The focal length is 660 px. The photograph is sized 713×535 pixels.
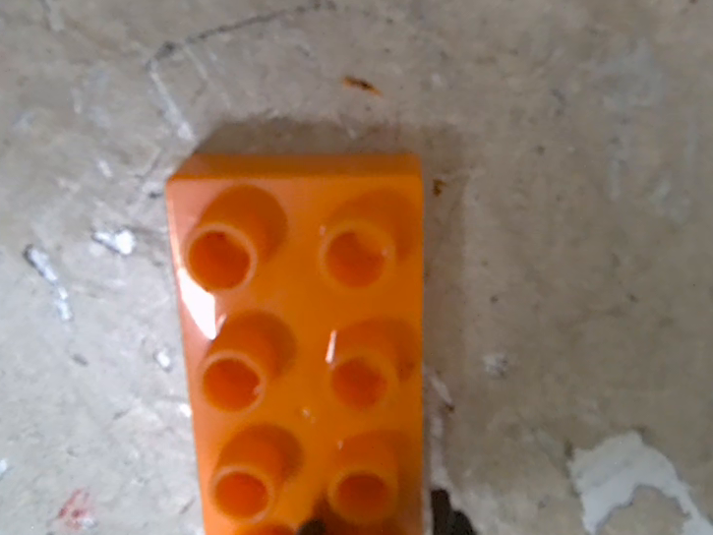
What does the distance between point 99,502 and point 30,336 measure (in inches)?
1.14

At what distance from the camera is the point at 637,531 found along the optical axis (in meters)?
0.11

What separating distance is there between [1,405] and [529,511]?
8.4 centimetres

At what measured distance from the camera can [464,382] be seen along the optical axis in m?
0.10

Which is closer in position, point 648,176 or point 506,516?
point 648,176

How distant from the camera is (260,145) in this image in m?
0.09

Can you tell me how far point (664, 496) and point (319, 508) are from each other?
5.4cm

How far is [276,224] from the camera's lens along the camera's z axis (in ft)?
0.27

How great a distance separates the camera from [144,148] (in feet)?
0.29

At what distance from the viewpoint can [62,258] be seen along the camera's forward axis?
0.10m

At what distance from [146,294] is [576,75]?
6.6 cm

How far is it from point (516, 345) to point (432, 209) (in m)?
0.02

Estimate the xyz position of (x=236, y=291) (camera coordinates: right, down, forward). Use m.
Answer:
(-0.014, 0.002, 0.082)

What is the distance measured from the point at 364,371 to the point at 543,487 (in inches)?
1.55

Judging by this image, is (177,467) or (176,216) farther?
(177,467)

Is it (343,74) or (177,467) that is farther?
(177,467)

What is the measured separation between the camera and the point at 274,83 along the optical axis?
3.34 inches

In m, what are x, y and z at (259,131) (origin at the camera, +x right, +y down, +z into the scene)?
(-0.013, -0.017, 0.088)

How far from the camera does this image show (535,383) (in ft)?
0.33

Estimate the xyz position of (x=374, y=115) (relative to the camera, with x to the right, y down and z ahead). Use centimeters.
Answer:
(0.2, -1.9, 8.6)

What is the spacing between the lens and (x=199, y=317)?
3.45 inches
